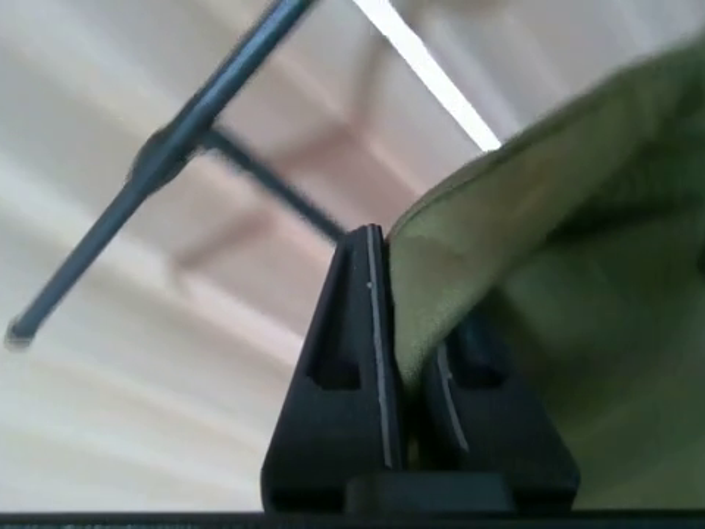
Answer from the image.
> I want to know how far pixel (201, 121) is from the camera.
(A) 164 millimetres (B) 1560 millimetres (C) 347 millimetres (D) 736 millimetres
(C) 347 millimetres
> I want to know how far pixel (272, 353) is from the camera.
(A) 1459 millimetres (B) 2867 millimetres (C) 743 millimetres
(C) 743 millimetres
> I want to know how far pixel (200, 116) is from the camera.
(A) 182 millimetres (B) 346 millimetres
(B) 346 millimetres
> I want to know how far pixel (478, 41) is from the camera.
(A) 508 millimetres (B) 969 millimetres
(A) 508 millimetres
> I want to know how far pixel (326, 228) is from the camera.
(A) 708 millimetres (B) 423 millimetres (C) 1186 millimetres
(B) 423 millimetres
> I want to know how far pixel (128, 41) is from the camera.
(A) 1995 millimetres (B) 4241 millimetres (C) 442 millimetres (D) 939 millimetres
(C) 442 millimetres
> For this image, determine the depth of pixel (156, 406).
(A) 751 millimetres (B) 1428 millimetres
(A) 751 millimetres
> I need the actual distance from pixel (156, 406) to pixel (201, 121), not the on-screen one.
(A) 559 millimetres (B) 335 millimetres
(A) 559 millimetres
